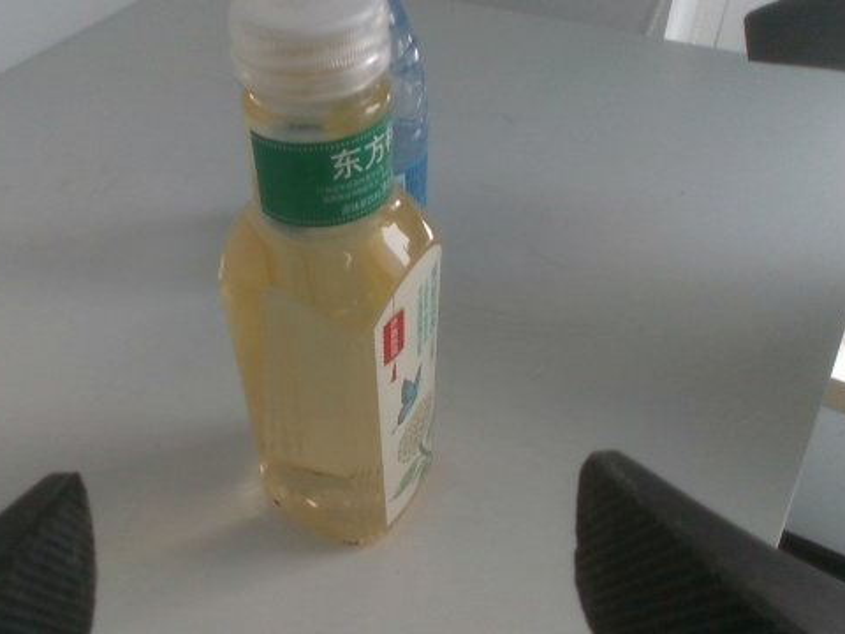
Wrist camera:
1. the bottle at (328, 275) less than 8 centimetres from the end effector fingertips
no
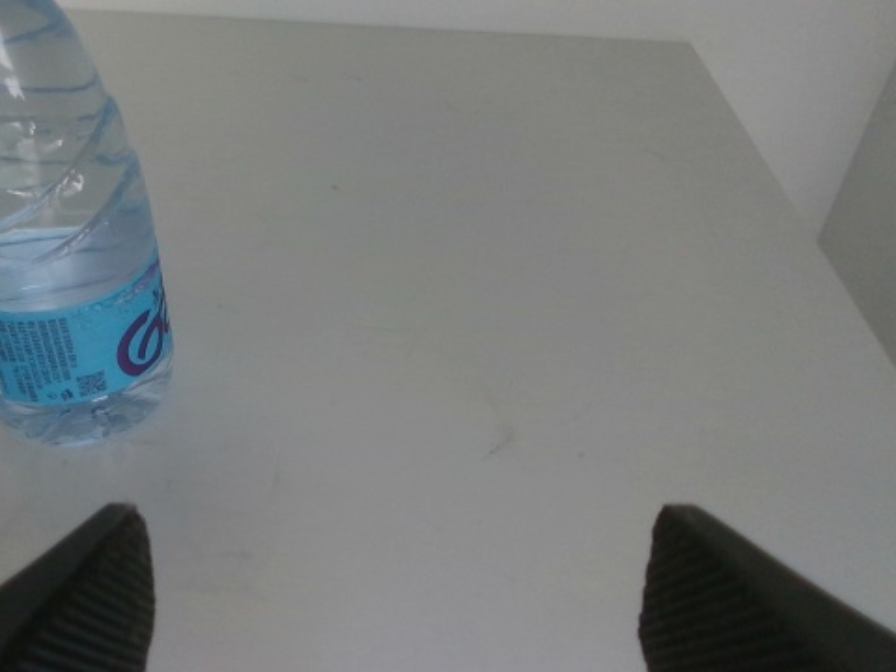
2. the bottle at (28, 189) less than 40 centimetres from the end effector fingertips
yes
